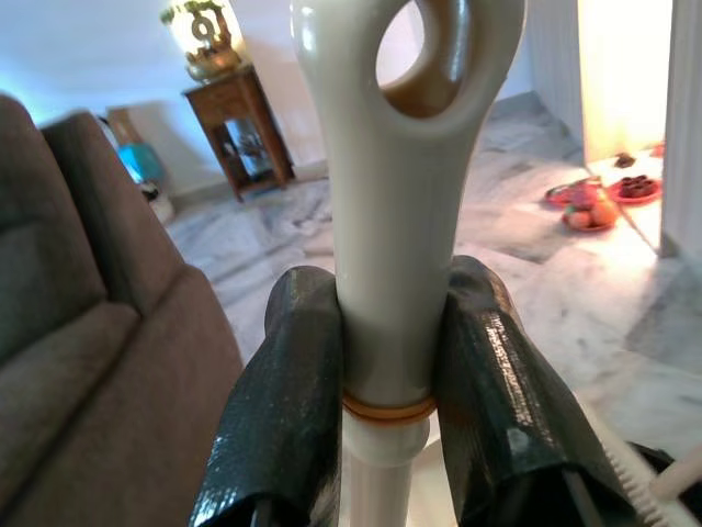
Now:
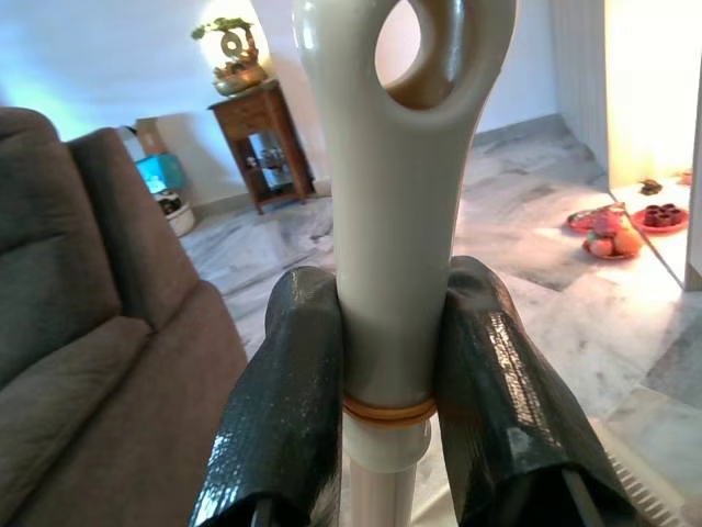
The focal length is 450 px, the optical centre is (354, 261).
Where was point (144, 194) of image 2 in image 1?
[125, 180]
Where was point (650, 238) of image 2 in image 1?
[626, 209]
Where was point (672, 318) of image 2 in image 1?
[648, 284]
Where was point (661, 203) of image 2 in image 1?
[635, 175]
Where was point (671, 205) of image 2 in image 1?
[644, 177]
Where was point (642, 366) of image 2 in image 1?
[621, 330]
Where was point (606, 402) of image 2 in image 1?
[588, 366]
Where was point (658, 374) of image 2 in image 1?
[637, 338]
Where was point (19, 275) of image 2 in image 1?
out of view
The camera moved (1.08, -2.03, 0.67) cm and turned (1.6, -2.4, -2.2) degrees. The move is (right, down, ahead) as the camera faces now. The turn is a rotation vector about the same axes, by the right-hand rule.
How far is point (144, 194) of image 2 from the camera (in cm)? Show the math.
In image 1: (125, 180)
Lens distortion: small
Corrected for the turn = (125, 180) rotated by (-1.6, 2.4, 2.2) degrees = (152, 186)
Shift in x = 152 - 144 = 8 px, too small to triangulate
Depth by eye ≈ 90.3 cm
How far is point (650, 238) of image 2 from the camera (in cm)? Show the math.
In image 1: (626, 209)
Lens distortion: small
Corrected for the turn = (626, 209) rotated by (-1.6, 2.4, 2.2) degrees = (653, 232)
Shift in y = 232 - 238 = -6 px, too small to triangulate
Depth by eye ≈ 135.9 cm
